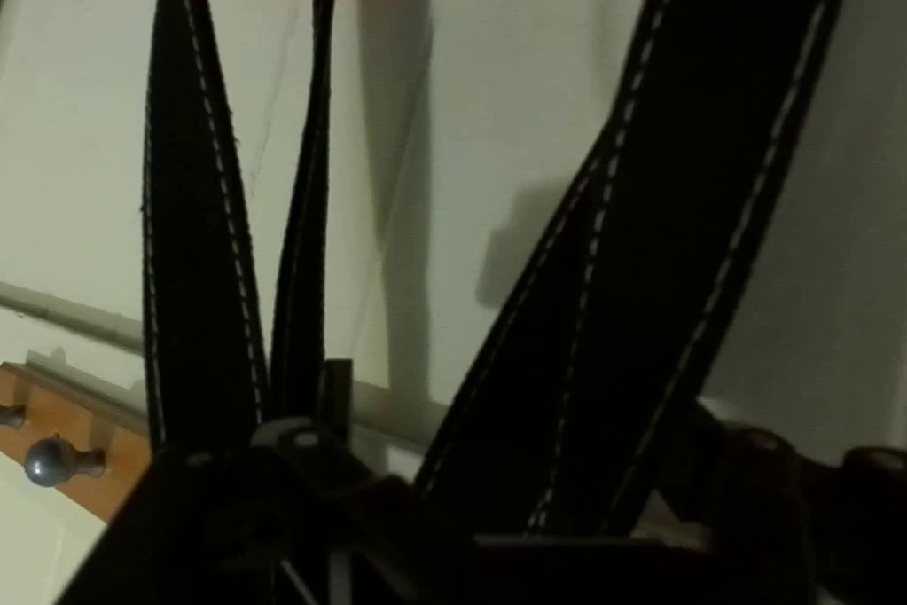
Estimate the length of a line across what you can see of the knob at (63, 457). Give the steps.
Actual size ≈ 1.7 cm
Endpoints: (59, 436), (68, 479)
Size in the image = √((68 - 59)² + (479 - 436)²) = 44 px
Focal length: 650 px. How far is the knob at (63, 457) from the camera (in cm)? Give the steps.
Distance from the camera = focal length · actual size / size in the image = 650 · 1.7 / 44 = 25.1 cm
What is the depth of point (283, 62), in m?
0.310
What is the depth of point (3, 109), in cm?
49.8
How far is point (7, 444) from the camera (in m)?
0.334
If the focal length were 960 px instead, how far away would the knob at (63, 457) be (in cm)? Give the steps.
Distance from the camera = focal length · actual size / size in the image = 960 · 1.7 / 44 = 37.1 cm
